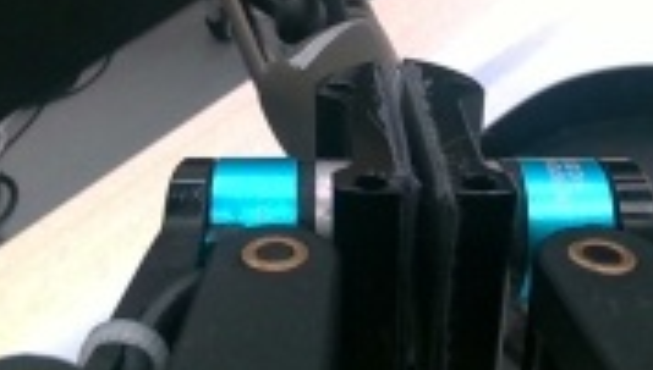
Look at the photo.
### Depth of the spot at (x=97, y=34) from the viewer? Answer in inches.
6

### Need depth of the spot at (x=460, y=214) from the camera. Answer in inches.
3

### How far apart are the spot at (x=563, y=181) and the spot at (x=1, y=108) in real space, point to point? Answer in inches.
4

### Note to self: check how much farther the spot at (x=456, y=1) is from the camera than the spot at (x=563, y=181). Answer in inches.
13

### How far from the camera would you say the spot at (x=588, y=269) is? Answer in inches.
3

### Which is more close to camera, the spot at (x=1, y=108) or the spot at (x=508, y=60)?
spot at (x=1, y=108)

